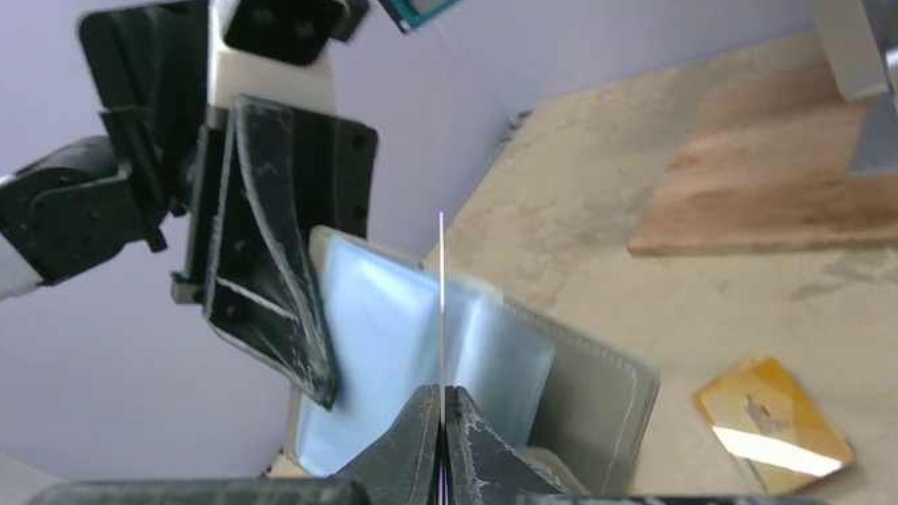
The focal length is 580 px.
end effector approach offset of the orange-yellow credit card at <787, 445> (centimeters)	8.5
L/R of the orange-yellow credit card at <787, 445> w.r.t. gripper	right
